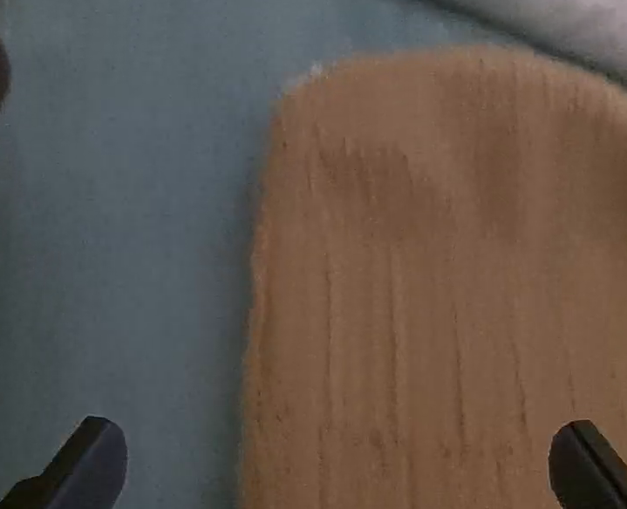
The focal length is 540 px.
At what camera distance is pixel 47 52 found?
0.772 ft

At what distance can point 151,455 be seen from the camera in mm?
150

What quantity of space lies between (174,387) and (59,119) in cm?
13.3

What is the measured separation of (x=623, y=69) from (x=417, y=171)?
1.032ft

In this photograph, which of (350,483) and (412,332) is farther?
(412,332)

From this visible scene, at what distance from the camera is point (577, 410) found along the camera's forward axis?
180 mm

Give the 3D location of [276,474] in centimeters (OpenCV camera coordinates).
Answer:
(-1.0, 5.9, 13.4)

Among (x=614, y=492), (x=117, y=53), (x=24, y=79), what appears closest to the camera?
(x=614, y=492)

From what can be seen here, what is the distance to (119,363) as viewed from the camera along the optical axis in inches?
6.46

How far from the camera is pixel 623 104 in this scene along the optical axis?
9.83 inches

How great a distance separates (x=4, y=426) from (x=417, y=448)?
0.128 m

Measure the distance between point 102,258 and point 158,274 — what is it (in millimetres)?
22

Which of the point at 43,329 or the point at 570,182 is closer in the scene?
the point at 43,329

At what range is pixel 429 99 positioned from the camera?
8.97 inches

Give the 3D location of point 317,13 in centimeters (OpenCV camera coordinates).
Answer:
(0.2, -15.5, 32.0)

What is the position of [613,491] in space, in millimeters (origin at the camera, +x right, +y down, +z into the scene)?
(53, 42, 77)

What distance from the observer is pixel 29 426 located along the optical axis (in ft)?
0.467

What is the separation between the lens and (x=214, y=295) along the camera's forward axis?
0.620 ft

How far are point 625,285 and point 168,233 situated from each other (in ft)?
0.680

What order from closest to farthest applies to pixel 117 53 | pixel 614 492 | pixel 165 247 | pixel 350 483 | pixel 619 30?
pixel 614 492, pixel 350 483, pixel 165 247, pixel 117 53, pixel 619 30

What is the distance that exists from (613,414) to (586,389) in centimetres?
1.8

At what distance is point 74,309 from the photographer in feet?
0.556

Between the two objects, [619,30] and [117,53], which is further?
[619,30]
